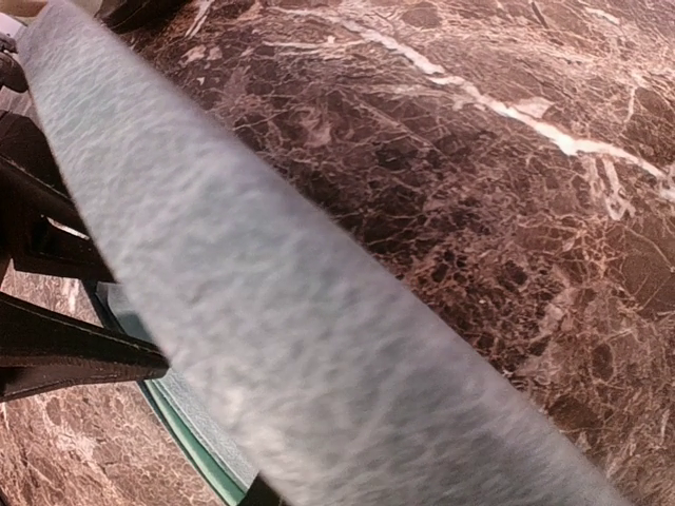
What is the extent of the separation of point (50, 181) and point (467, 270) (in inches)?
5.00

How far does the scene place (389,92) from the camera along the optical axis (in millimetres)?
118

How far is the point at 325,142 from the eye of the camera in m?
0.12

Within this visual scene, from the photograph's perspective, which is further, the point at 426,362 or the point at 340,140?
the point at 340,140

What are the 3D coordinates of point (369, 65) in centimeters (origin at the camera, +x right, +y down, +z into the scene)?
(1.6, -7.0, 12.3)

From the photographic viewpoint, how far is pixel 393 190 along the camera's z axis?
11.1 cm

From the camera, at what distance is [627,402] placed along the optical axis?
0.08m

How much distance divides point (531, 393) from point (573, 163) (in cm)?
7.2

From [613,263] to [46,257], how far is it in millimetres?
196

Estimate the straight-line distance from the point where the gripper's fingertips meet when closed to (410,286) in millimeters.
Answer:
50

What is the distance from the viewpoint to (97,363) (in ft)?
0.27

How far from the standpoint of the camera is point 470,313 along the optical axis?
97 millimetres

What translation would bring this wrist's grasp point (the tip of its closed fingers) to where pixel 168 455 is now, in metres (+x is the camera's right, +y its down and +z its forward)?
(-0.062, 0.027, 0.023)

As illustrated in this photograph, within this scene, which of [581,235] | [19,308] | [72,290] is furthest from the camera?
[72,290]

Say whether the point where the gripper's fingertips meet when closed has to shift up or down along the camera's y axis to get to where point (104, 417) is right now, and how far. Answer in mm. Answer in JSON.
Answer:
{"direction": "down", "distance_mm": 22}

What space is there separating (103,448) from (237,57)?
190 millimetres

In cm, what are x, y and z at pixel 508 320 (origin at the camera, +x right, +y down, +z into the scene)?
(5.1, 1.9, 9.3)

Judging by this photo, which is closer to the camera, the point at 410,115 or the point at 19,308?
the point at 19,308

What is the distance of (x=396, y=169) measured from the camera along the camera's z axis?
112mm

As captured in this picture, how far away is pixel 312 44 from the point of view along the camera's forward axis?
13.3 centimetres

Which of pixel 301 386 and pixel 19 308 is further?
pixel 19 308

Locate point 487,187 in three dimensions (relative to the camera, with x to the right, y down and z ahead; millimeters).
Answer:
(49, -20, 102)

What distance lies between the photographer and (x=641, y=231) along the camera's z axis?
0.274 feet

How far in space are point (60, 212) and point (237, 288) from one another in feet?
0.33

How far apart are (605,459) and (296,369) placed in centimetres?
11.3

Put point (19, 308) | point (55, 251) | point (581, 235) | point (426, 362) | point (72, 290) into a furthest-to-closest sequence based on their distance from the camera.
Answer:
point (72, 290) > point (55, 251) > point (581, 235) > point (19, 308) > point (426, 362)

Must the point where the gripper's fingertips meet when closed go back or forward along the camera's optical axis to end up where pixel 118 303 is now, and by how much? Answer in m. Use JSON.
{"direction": "forward", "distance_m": 0.033}
